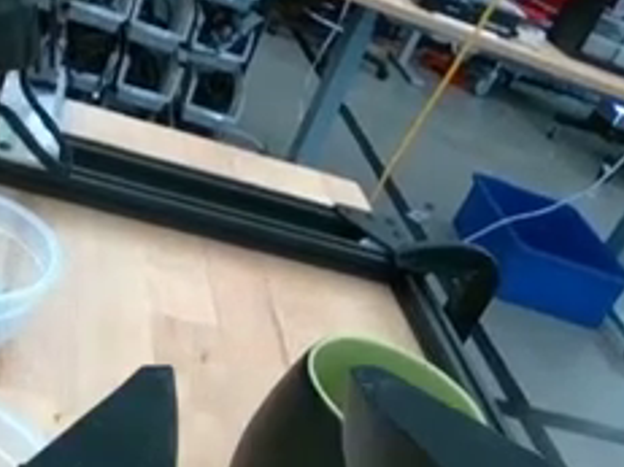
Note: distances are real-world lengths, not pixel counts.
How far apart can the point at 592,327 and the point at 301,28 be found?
5.941ft

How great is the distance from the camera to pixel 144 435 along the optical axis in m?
0.081

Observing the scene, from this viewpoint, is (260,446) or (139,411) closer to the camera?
(139,411)

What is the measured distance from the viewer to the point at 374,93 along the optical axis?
421.8 centimetres

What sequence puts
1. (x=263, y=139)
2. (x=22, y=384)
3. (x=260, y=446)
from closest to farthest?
1. (x=260, y=446)
2. (x=22, y=384)
3. (x=263, y=139)

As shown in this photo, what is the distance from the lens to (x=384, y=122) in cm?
386.6

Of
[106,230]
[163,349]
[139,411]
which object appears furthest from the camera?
[106,230]

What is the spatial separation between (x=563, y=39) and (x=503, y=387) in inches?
39.08

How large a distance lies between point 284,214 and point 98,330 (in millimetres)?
244

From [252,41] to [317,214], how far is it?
5.429 ft

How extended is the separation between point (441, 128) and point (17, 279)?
369.5 centimetres

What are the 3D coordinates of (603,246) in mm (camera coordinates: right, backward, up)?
(926, -3008, -46)

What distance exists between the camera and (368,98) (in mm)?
4095

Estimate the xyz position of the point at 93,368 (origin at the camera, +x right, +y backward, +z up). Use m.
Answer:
(-0.122, -0.473, -0.075)

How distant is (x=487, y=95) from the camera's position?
16.204ft

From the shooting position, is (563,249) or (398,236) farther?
(563,249)

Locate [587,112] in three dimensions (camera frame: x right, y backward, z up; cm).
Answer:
(145.7, -501.8, 65.4)

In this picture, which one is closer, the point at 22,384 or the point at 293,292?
the point at 22,384

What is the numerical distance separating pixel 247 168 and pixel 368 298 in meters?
0.167

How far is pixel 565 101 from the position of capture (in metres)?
5.074

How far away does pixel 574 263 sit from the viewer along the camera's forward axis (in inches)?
112.65

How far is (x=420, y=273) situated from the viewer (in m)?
0.707

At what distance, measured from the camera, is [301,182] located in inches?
31.07
